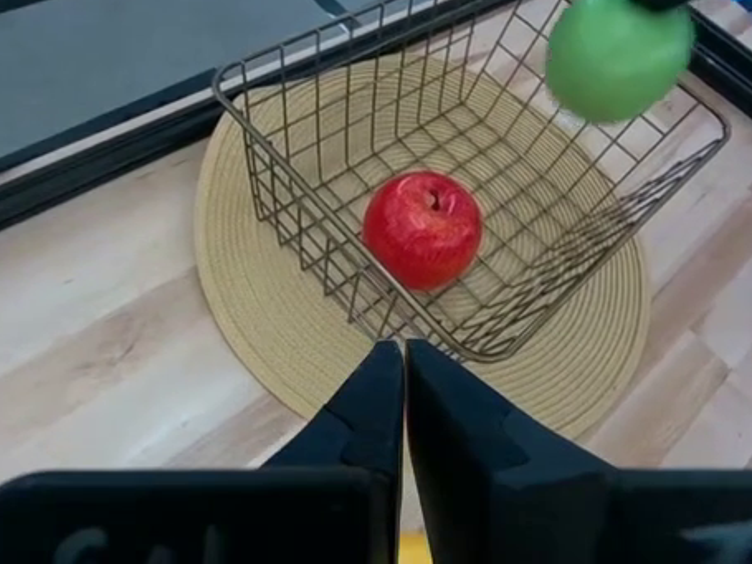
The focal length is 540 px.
For a 170mm opening, is the green apple narrow enough?
Yes
